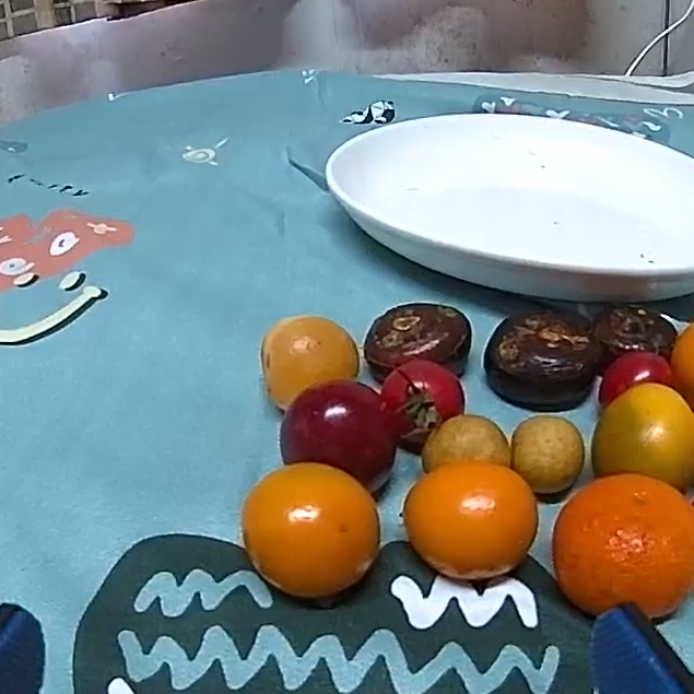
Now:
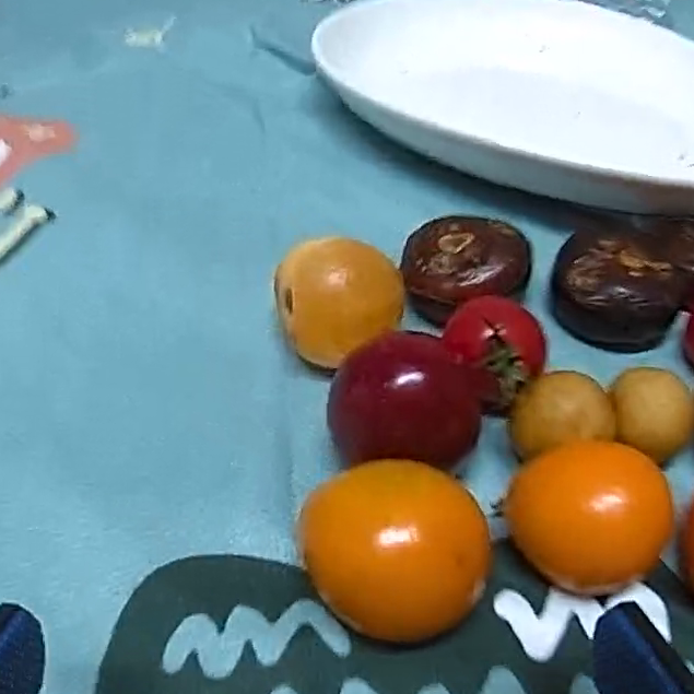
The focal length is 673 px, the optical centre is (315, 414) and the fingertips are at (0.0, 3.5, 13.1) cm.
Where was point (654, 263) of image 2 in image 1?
[571, 337]
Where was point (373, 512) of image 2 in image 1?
[288, 496]
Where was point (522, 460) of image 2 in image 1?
[423, 478]
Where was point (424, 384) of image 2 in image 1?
[348, 417]
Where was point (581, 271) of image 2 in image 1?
[507, 344]
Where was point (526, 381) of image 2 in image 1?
[437, 423]
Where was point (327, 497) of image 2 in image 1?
[259, 485]
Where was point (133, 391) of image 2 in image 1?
[150, 423]
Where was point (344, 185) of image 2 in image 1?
[341, 280]
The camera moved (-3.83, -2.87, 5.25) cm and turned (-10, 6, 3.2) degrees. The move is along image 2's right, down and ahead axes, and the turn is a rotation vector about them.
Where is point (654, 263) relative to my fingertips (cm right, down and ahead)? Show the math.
Match in image 1: (571, 337)
Lens distortion: too large to triangulate
Estimated depth ≈ 19.3 cm
Right of the camera ≈ 10.9 cm
Down from the camera ≈ -4.9 cm
From the fingertips = (right, down, depth) − fingertips = (10.9, -4.9, 19.3) − (0.0, 3.5, 13.1) = (10.9, -8.4, 6.2) cm
Would closing now pinch that exact spot? no
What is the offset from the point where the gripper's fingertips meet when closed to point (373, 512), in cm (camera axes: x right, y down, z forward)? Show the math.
Match in image 1: (288, 496)
Lens distortion: small
With the camera's turn undone = (288, 496) rotated by (10, -6, -3.2) degrees = (218, 382)
Shift in x = 218 − 373 = -155 px
Pixels from centre = 218 − 315 = -97 px
Depth = (focal length × move right − pixels from centre × move ahead) ÷ shift = (673 × (-3.83) − (-97) × 5.25) ÷ (-155) = (-2577.59 − (-509.25)) ÷ (-155) = -2068.34 ÷ (-155) = 13.3 cm
Right of the camera = (x − centre x) × depth ÷ focal length = (373 − 315) × 13.3 ÷ 673 = 1.1 cm
Down from the camera = (y − centre y) × depth ÷ focal length = (512 − 414) × 13.3 ÷ 673 = 1.9 cm
From the fingertips = (right, down, depth) − fingertips = (1.1, 1.9, 13.3) − (0.0, 3.5, 13.1) = (1.1, -1.6, 0.2) cm
Would closing now pinch that exact spot? maybe
